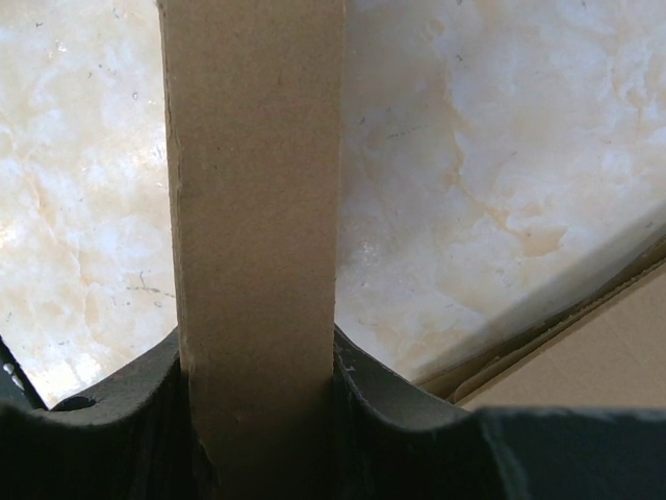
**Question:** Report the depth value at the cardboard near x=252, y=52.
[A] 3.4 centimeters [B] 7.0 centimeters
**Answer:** B

